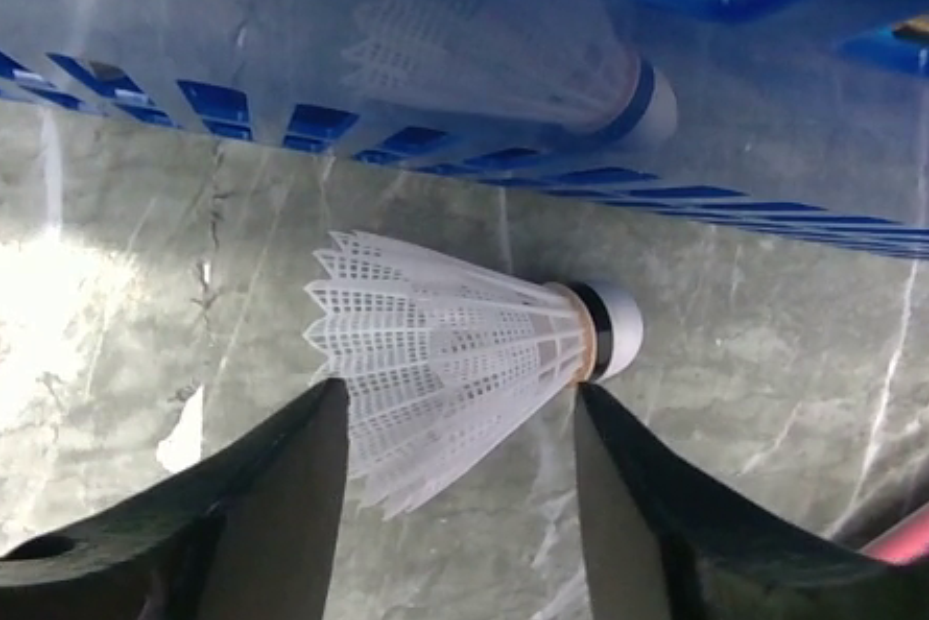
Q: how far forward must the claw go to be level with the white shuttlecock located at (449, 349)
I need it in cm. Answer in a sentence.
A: Along the tool axis, the white shuttlecock located at (449, 349) sits beyond the tool tip by 3.0 centimetres.
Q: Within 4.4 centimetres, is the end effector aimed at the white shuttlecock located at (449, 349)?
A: Yes.
